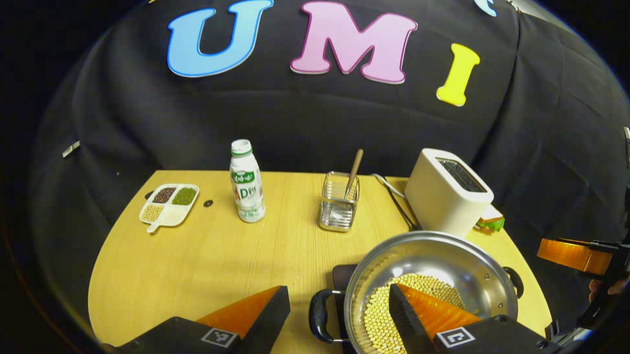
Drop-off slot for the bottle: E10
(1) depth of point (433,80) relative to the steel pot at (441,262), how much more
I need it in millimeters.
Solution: My estimate is 246 mm.
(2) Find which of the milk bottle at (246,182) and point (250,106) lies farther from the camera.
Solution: Point (250,106), I'd say.
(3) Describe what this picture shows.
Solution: A light wooden table in front of a dark cloth backdrop with colourful letters holds a metal pot of small yellowish balls, a white bottle, a wire basket, a white toaster-like appliance and a small divided dish, with orange and black gripper parts in the foreground.
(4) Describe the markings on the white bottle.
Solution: The white bottle has green markings and lettering on it.
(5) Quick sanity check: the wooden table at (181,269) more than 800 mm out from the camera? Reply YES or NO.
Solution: NO
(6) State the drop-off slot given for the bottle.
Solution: The drop-off slot for the bottle is E10.
